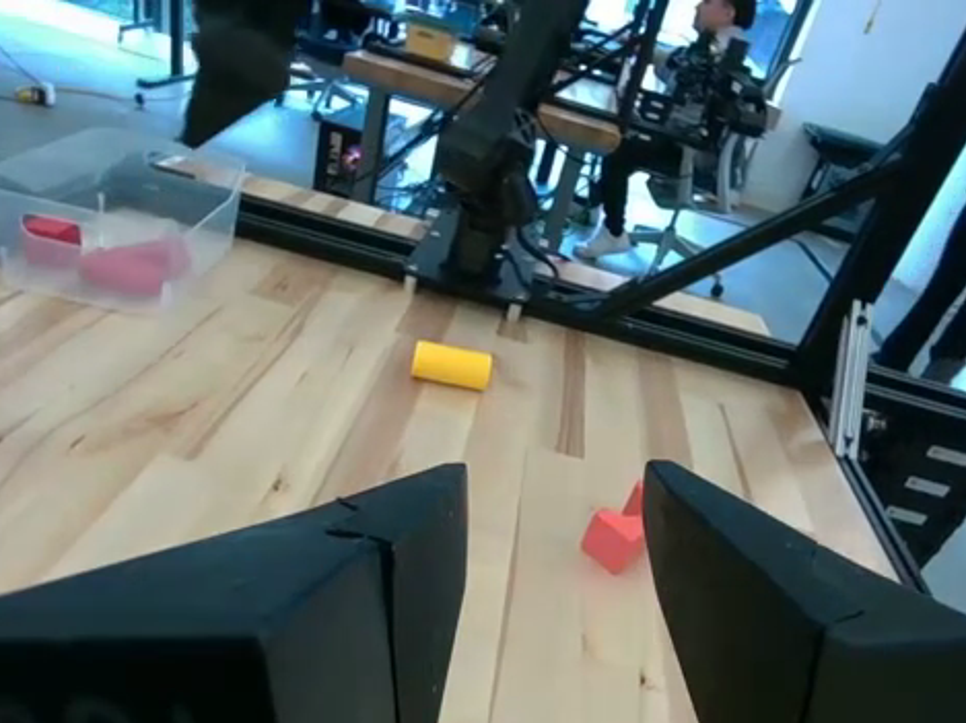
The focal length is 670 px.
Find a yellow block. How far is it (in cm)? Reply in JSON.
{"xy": [454, 365], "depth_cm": 52.6}
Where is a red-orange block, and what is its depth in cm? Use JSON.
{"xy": [612, 538], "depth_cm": 40.1}
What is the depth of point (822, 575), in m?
0.067
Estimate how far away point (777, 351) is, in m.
0.715
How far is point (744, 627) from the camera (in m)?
0.072
